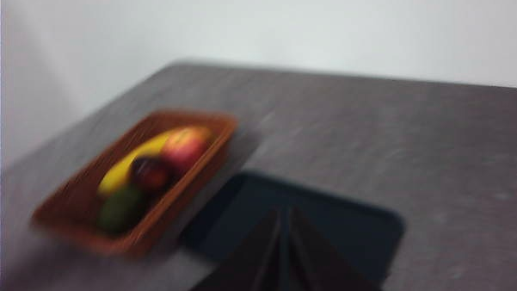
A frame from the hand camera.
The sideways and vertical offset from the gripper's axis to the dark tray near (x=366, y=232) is 0.105 meters to the right and 0.228 meters down.
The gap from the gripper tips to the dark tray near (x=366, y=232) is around 0.394 meters.
